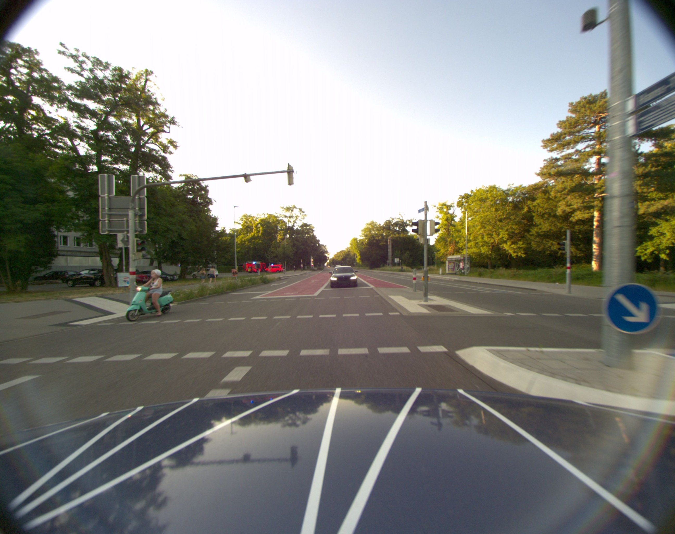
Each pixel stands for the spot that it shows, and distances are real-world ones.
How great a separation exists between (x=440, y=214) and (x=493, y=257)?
122ft

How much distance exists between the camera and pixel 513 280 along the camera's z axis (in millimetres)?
22848

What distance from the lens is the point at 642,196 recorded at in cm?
3433

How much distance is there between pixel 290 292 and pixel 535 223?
64359 mm

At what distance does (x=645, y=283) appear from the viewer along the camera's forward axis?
43.9 ft

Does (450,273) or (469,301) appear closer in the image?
(469,301)

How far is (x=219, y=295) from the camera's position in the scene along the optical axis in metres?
14.9

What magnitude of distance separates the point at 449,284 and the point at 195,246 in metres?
26.1

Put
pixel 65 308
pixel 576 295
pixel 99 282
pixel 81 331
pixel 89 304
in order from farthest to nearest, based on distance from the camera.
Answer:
pixel 99 282 > pixel 576 295 > pixel 89 304 > pixel 65 308 > pixel 81 331

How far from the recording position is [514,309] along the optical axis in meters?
8.67

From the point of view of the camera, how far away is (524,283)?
19.9 meters

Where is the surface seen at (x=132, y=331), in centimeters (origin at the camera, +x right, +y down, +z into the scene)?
(-612, 182, 702)

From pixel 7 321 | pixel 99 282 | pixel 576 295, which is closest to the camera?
pixel 7 321

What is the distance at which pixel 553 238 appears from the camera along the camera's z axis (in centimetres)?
4341

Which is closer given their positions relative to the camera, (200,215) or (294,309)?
(294,309)

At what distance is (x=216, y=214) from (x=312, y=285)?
16344 millimetres

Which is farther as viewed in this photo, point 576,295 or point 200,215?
point 200,215

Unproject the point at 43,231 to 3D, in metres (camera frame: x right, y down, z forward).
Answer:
(-21.06, -2.72, 16.89)

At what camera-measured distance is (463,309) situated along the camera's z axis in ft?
27.9

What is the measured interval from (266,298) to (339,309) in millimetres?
5733

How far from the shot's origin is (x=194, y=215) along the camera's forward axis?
31167 millimetres

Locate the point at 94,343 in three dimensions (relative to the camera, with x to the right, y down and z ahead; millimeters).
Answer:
(-6072, 1816, 5886)

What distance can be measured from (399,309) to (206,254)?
88.5 ft
